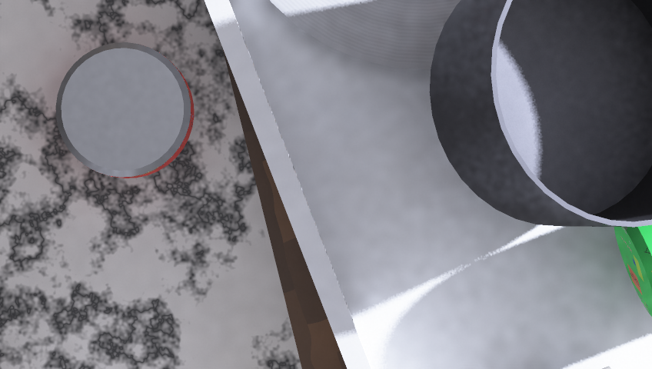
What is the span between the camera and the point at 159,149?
105.6cm

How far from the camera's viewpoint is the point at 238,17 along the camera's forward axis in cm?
108.9

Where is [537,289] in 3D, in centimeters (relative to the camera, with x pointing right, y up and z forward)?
(13.6, -6.8, 108.5)

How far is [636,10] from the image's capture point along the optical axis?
1.058 m

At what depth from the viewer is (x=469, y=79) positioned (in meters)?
0.954

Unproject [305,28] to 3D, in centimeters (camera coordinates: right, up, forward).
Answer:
(-1.3, 9.9, 106.9)

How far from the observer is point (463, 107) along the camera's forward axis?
0.967 m

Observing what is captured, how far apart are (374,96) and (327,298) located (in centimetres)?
14.9

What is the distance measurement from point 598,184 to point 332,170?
0.559 feet

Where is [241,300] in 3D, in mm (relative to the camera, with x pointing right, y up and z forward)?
(-54, -75, 1089)

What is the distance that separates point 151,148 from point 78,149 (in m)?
0.046

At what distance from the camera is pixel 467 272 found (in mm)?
1086

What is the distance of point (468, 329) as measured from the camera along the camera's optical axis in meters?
1.085

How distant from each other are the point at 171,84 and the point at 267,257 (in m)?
0.129

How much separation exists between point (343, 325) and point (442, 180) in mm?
131

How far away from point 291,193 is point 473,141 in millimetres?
119

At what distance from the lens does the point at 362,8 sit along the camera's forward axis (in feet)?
3.536

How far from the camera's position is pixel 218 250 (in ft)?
3.575
